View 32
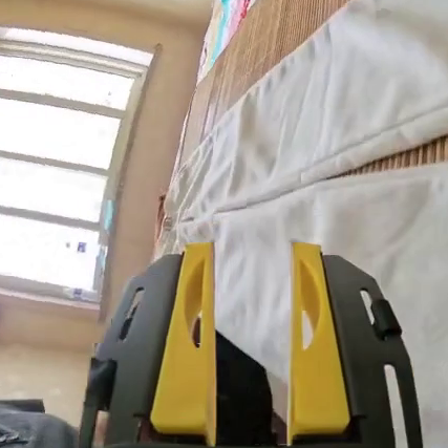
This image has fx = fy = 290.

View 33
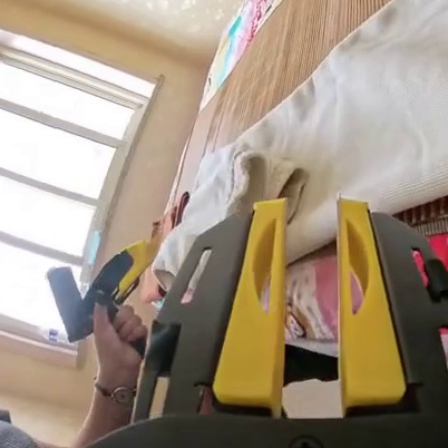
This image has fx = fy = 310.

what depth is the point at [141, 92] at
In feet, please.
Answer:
8.2
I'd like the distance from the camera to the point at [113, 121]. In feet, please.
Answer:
8.2
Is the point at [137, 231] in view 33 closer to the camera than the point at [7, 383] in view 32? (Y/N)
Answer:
N
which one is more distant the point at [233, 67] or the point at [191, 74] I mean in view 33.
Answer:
point at [191, 74]
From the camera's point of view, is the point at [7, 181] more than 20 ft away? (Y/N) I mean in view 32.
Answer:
N
